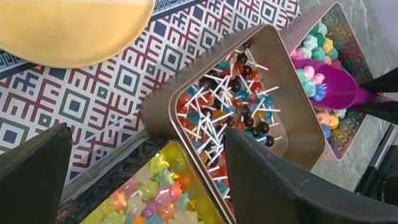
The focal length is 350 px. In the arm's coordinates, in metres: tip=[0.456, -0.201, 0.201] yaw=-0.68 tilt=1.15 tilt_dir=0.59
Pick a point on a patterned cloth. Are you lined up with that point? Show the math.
Patterned cloth: pixel (101, 100)
Going straight down, the gripper lands at: (40, 142)
Gap right in the image ≈ 0.056 m
Gap up in the image ≈ 0.042 m
Image right, in the arm's axes = (cos(yaw), sin(yaw)) = (cos(-0.68), sin(-0.68)) = (0.778, -0.629)
Image up, in the arm's axes = (-sin(yaw), cos(yaw)) = (0.629, 0.778)
Move = gap right * image right + gap up * image up = 0.056 * (0.778, -0.629) + 0.042 * (0.629, 0.778) = (0.070, -0.003) m
Goal = tip + move = (0.456, -0.201) + (0.070, -0.003) = (0.526, -0.204) m
Distance to move = sqrt(0.070^2 + (-0.003)^2) = 0.070 m
Lined up (within 0.02 m)? 0.070 >= 0.02, so no
